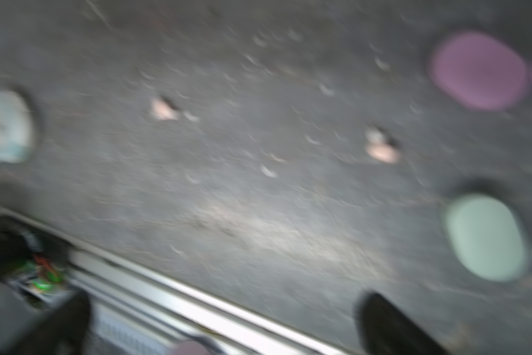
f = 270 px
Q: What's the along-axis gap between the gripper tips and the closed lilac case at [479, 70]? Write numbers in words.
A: One hundred thirty-nine millimetres.
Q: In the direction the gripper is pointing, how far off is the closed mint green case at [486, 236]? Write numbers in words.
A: Ninety-one millimetres.
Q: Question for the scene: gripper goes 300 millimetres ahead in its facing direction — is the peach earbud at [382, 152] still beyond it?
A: No.
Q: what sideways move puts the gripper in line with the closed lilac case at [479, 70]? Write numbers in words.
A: Right by one hundred eighty-seven millimetres.
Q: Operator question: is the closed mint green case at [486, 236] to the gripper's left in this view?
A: No.
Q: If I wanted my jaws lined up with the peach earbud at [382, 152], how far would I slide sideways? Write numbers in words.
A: Right by one hundred forty millimetres.
